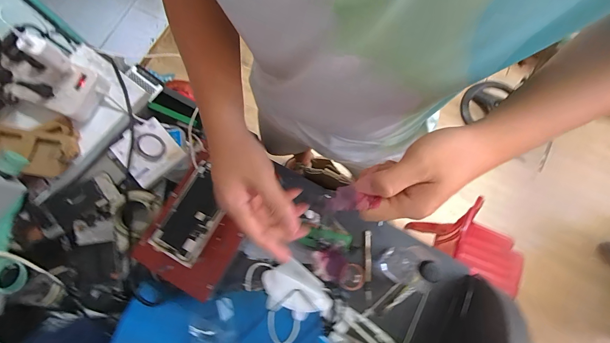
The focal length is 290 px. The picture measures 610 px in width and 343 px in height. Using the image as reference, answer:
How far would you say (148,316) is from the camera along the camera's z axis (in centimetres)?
49.3

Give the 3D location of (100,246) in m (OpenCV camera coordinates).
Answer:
(-0.394, 0.143, 0.556)

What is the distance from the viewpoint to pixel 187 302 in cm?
54.3

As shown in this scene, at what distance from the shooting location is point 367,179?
26.9 cm

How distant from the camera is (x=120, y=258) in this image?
55.4 centimetres

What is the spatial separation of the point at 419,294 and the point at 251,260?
1.102 ft

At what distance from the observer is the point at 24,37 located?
491mm

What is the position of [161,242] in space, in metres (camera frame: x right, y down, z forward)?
(-0.229, 0.113, 0.460)

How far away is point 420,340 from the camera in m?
0.52

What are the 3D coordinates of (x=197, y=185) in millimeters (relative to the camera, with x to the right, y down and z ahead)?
(-181, 24, 485)

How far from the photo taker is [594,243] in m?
1.34

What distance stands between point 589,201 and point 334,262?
5.119 feet

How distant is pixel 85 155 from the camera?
0.57 metres

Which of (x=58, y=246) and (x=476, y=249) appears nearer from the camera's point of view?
(x=58, y=246)

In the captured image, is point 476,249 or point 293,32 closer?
point 293,32

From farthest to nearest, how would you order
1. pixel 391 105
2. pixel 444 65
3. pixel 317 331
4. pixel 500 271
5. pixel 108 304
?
1. pixel 500 271
2. pixel 108 304
3. pixel 317 331
4. pixel 391 105
5. pixel 444 65

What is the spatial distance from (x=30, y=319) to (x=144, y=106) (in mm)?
417

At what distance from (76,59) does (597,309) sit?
2.01 meters

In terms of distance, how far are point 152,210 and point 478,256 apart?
1047mm

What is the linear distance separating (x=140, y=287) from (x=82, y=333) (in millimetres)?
104

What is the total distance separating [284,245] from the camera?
33.3 centimetres

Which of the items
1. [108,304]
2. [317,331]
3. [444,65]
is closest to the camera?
[444,65]
